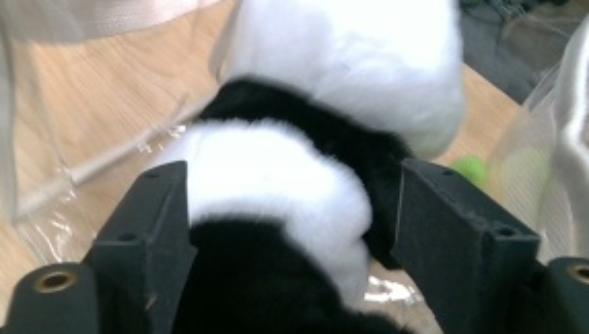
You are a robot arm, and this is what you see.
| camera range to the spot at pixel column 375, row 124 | 162 mm. |
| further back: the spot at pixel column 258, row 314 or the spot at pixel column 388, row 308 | The spot at pixel column 388, row 308. |
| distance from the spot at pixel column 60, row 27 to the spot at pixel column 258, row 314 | 121 mm. |
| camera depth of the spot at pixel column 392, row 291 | 284 mm. |
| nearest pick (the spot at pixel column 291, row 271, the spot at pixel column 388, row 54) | The spot at pixel column 291, row 271. |
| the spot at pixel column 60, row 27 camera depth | 153 mm. |
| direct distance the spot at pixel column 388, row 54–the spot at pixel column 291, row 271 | 79 mm. |
